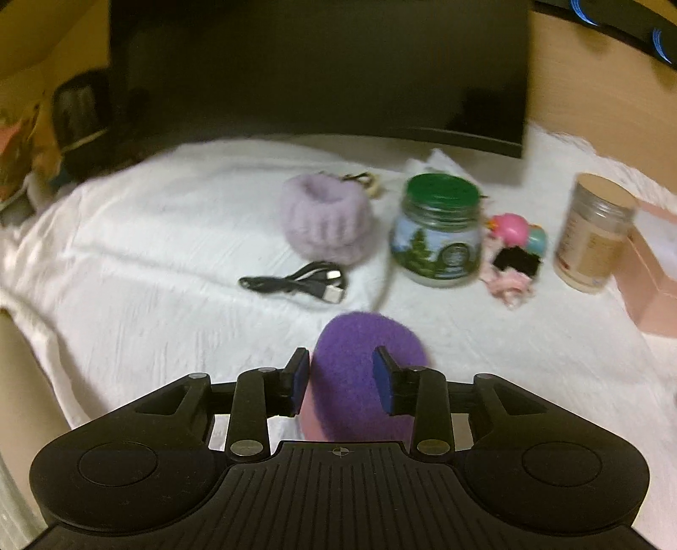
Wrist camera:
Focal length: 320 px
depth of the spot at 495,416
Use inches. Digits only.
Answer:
2.6
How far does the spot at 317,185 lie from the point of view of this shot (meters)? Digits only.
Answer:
0.250
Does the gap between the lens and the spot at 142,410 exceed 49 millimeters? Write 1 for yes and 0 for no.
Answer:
1
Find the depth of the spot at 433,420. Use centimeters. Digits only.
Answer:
7.1
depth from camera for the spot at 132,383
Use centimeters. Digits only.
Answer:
20.9
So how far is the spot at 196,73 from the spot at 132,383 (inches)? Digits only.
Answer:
17.5
